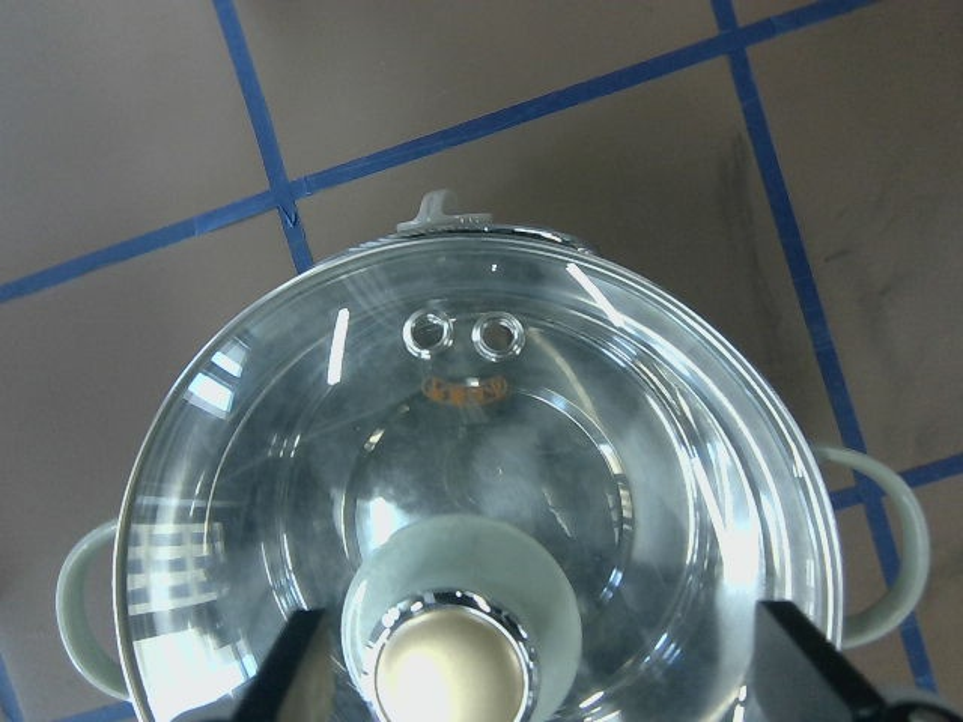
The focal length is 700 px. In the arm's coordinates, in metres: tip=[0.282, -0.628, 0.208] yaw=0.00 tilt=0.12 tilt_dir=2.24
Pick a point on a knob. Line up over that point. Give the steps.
Knob: pixel (453, 668)
Spot straight below the gripper: (538, 577)
Gap right in the picture ≈ -0.021 m
Gap up in the picture ≈ -0.014 m
Picture right, in the arm's axes = (cos(yaw), sin(yaw)) = (cos(0.00), sin(0.00)) = (1.000, 0.000)
Picture up, in the arm's axes = (-sin(yaw), cos(yaw)) = (0.000, 1.000)
Move = gap right * picture right + gap up * picture up = -0.021 * (1.000, 0.000) + (-0.014) * (0.000, 1.000) = (-0.021, -0.014) m
Goal = tip + move = (0.282, -0.628) + (-0.021, -0.014) = (0.261, -0.642) m
Length of the move = sqrt((-0.021)^2 + (-0.014)^2) = 0.025 m
Lined up before the move (within 0.02 m)? 0.025 >= 0.02, so no
